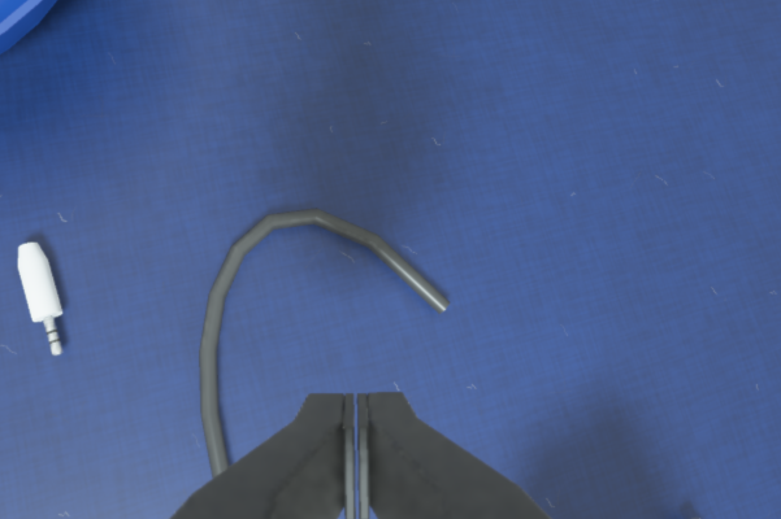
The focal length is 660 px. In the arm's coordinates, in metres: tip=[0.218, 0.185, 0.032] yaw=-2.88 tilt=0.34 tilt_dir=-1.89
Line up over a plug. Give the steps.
Plug: pixel (40, 291)
Going straight down, the gripper lands at: (313, 419)
Gap right in the picture ≈ -0.097 m
Gap up in the picture ≈ 0.046 m
Picture right, in the arm's axes = (cos(yaw), sin(yaw)) = (cos(-2.88), sin(-2.88)) = (-0.966, -0.259)
Picture up, in the arm's axes = (-sin(yaw), cos(yaw)) = (0.259, -0.966)
Move = gap right × picture right + gap up × picture up = -0.097 × (-0.966, -0.259) + 0.046 × (0.259, -0.966) = (0.106, -0.019) m
Target = tip + move = (0.218, 0.185) + (0.106, -0.019) = (0.324, 0.166) m
Distance to move = √(0.106² + (-0.019)²) = 0.108 m
Lined up already (within 0.02 m)? 0.108 ≥ 0.02, so no
